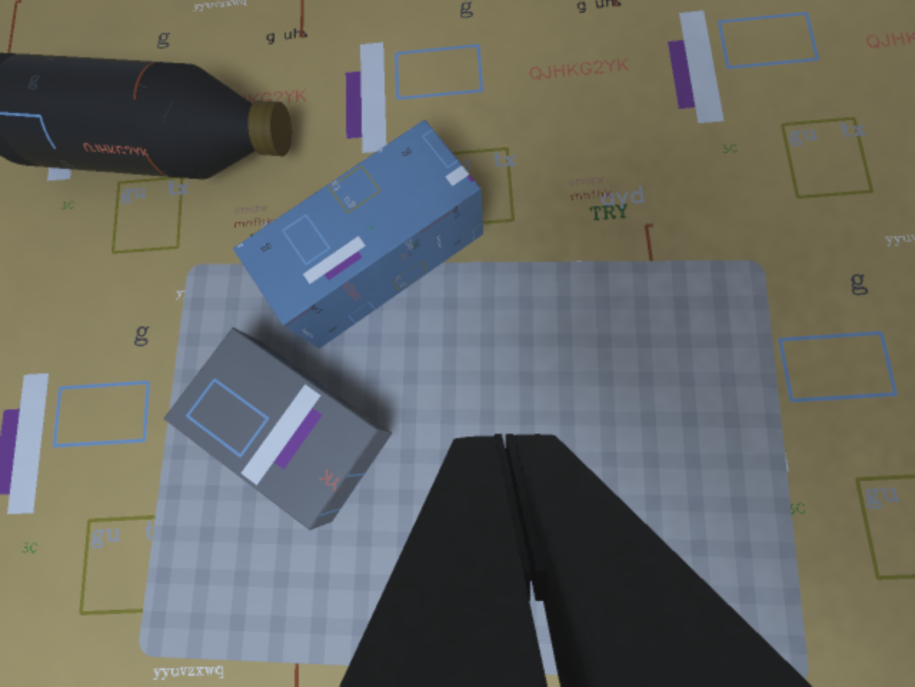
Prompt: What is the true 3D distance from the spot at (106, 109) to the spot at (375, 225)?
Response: 6.5 inches.

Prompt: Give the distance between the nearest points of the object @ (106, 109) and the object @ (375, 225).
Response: 2.1 inches.

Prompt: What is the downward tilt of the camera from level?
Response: 77 degrees.

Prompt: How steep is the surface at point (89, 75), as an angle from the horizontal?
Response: 10 degrees.

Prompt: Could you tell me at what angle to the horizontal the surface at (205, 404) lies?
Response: 0 degrees.

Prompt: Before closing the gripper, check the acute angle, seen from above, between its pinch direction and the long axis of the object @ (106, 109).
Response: 9 degrees.

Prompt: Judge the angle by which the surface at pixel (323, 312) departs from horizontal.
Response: 90 degrees.

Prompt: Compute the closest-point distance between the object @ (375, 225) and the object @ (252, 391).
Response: 0.6 inches.

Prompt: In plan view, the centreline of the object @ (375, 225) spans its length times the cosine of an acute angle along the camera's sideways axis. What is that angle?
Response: 36 degrees.

